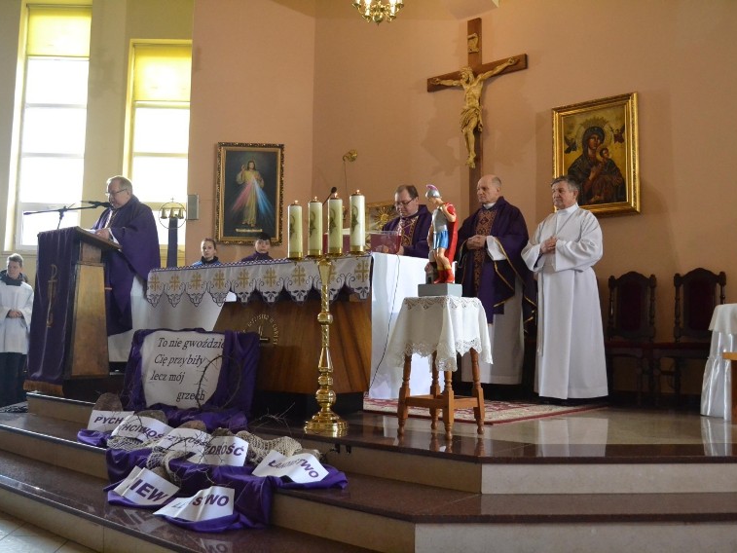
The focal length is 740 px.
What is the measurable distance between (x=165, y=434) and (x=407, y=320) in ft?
5.05

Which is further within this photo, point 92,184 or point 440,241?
point 92,184

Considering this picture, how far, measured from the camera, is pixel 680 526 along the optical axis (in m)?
3.17

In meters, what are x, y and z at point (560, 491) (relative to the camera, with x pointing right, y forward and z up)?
(0.90, 3.53, -1.01)

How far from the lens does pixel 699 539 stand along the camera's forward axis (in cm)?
316

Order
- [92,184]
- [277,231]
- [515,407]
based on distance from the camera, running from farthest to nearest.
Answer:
[92,184], [277,231], [515,407]

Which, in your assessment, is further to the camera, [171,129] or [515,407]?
[171,129]

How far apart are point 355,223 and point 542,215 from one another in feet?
12.9

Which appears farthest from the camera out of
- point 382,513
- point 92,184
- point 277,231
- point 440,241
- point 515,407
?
point 92,184

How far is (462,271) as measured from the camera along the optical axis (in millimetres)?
6803

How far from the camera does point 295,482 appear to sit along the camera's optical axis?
3.50m

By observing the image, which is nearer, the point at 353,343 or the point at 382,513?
the point at 382,513

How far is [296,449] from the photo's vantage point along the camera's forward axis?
386 cm

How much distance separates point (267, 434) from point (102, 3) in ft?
32.9

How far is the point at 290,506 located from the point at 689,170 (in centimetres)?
509

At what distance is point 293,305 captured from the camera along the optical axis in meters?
5.27

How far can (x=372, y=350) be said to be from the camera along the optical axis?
5.03 meters

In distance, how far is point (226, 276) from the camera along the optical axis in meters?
5.55

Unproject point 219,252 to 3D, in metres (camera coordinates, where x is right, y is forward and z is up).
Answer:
(-1.90, 9.47, 0.30)

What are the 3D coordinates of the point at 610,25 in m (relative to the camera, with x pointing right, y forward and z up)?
(2.38, 7.38, 2.47)

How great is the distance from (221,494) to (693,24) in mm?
5986

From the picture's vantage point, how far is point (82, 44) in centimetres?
1221

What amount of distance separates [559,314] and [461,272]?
99 cm
